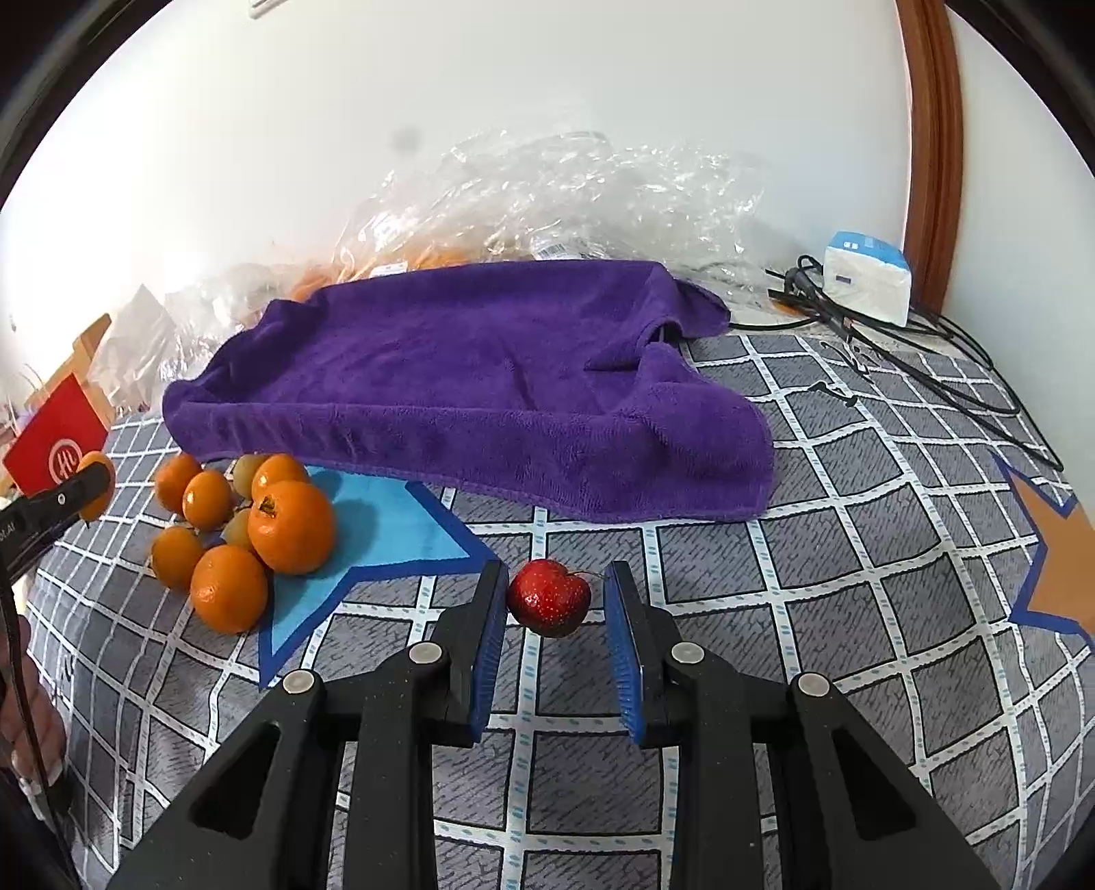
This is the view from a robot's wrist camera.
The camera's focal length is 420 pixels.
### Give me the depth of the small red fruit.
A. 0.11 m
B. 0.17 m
A. 0.11 m

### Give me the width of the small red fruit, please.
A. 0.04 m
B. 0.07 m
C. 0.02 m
C. 0.02 m

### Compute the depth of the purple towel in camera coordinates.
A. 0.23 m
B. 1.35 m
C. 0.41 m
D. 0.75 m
A. 0.23 m

